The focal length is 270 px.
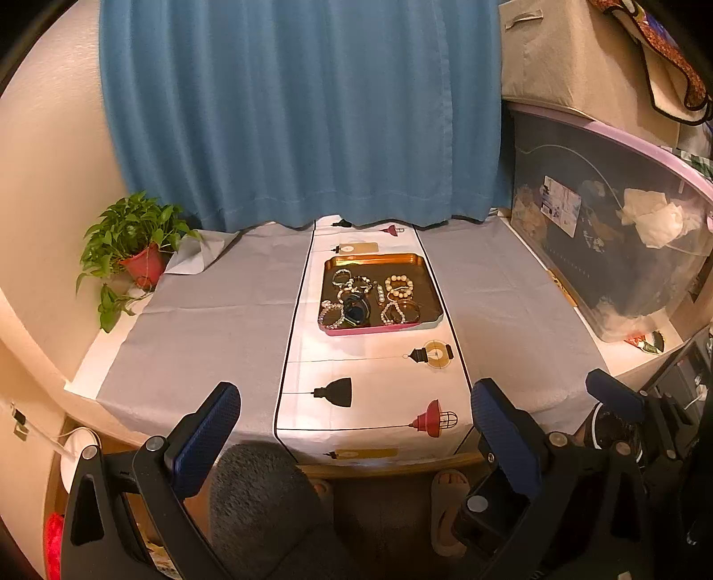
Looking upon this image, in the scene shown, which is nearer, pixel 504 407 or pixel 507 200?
pixel 504 407

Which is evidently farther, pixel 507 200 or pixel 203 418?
pixel 507 200

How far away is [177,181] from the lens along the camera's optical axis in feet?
2.329

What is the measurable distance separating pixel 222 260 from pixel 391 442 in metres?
0.720

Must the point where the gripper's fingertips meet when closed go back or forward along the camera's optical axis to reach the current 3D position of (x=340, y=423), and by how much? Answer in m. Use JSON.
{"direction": "forward", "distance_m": 0.271}

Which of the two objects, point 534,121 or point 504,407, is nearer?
point 504,407

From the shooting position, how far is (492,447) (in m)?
0.086

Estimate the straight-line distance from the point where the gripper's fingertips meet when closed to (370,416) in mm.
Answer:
310

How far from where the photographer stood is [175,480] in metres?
0.061

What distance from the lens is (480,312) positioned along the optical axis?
1.802 feet

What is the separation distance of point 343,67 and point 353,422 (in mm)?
794

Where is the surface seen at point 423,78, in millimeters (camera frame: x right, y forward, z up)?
(175, 503, 570)

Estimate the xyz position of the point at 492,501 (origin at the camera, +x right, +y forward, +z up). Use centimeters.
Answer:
(4.6, 6.5, -6.5)

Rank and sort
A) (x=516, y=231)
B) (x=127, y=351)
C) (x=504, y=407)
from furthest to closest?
(x=516, y=231)
(x=127, y=351)
(x=504, y=407)

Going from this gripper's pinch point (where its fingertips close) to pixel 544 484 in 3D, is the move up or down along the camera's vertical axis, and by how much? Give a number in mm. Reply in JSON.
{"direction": "down", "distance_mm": 18}

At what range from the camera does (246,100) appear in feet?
1.976

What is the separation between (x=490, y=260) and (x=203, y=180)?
904 mm

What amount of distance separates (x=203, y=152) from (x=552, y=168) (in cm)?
100.3

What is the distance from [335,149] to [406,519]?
1.137m

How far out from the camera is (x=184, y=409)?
42.2 cm

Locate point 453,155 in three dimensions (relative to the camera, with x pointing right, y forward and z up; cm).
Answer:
(29.4, 68.8, 43.8)

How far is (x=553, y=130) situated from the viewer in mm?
440

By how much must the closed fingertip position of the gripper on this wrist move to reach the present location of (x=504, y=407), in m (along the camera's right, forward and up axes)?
(0.057, -0.044, -0.004)

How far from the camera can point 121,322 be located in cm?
62.7

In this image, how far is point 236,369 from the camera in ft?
1.610

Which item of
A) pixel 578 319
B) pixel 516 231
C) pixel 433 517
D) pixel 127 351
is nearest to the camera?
pixel 578 319

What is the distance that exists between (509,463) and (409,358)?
1.360 ft
